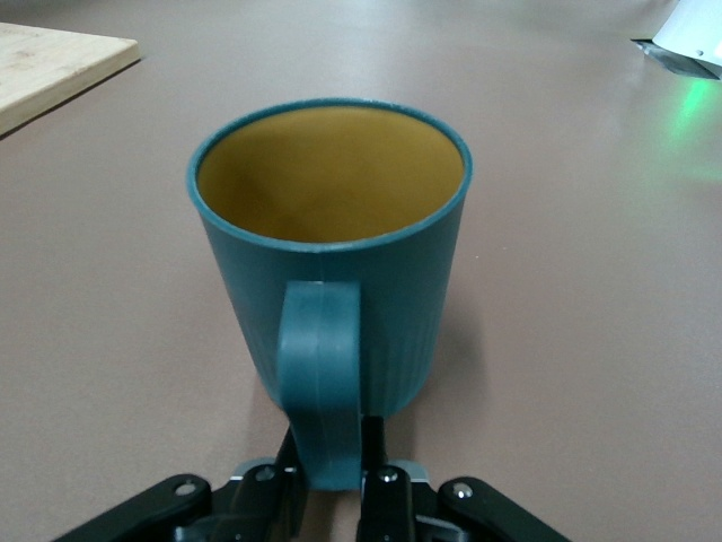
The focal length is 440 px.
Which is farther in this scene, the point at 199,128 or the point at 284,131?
the point at 199,128

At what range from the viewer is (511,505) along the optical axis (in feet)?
0.341

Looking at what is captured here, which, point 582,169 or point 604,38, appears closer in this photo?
point 582,169

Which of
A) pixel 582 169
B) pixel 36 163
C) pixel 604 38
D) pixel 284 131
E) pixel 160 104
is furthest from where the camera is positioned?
pixel 604 38

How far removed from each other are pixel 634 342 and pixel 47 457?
24.6 centimetres

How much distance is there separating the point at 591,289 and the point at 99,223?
10.77 inches

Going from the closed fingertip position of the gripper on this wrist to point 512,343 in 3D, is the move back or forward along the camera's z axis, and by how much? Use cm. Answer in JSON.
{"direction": "forward", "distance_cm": 3.7}

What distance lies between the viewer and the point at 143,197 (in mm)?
266

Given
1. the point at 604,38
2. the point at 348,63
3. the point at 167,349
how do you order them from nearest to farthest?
the point at 167,349, the point at 348,63, the point at 604,38

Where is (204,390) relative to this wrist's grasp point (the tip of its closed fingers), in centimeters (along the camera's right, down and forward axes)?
(-5.3, -1.7, 0.8)

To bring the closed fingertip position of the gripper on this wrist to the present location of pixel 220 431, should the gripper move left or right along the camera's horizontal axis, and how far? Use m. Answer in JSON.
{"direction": "left", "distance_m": 0.042}

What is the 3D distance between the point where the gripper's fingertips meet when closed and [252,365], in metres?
0.048

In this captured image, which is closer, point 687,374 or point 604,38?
point 687,374

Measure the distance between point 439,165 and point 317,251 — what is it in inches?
2.32

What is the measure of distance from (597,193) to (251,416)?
28.0cm

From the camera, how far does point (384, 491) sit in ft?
0.352

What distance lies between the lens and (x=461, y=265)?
24.0 cm

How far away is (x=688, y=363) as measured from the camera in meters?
0.200

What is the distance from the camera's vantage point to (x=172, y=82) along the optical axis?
0.405 metres

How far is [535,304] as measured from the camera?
0.222 meters

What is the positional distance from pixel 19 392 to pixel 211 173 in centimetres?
12.0

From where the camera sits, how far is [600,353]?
201mm

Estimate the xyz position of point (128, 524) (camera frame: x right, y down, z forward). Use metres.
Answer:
(-0.052, 0.055, 0.096)

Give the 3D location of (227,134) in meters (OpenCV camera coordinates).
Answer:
(-0.042, -0.043, 0.133)

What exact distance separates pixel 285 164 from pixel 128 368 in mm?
106

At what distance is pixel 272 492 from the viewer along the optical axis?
11.0 cm

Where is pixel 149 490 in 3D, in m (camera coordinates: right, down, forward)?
(-0.054, 0.054, 0.110)
